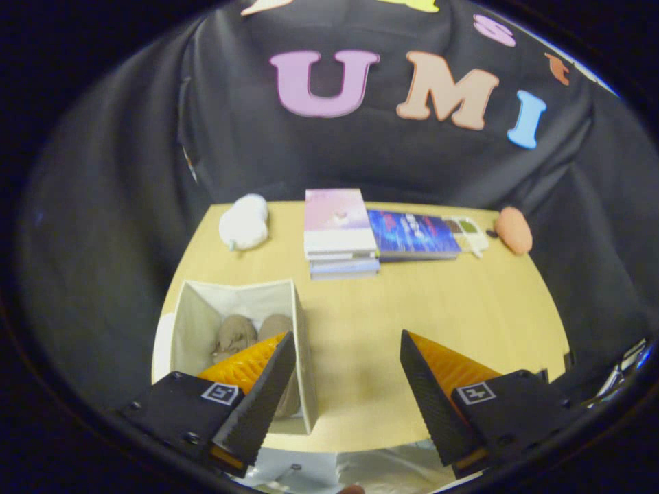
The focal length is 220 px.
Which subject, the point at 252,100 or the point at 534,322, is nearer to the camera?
the point at 534,322

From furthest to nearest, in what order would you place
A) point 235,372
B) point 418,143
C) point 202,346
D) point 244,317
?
point 418,143
point 244,317
point 202,346
point 235,372

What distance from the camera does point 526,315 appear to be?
1.321 ft

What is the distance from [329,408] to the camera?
295mm

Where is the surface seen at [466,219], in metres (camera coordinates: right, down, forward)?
(0.492, -0.119, 0.704)

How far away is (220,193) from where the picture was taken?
852 mm

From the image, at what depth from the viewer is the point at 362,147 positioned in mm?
695

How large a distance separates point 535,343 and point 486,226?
54.2 cm

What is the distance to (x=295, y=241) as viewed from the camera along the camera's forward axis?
626mm

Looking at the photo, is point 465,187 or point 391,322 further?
point 465,187

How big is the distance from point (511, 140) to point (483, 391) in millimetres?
984

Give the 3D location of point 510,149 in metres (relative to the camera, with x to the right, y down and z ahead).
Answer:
(0.694, -0.466, 0.592)

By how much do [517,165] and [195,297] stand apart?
3.840 ft

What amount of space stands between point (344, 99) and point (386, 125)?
0.554 ft

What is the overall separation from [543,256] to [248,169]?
144.0 cm

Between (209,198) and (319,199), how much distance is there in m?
0.57

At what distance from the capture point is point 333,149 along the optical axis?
2.325ft

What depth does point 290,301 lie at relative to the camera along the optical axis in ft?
1.16

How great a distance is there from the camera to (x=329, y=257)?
0.49 meters

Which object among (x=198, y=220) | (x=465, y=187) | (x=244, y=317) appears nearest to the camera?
(x=244, y=317)

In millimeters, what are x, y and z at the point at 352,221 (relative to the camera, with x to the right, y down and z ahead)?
(55, -71, 545)

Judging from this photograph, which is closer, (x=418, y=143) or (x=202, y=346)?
(x=202, y=346)

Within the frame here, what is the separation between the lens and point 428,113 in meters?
0.56
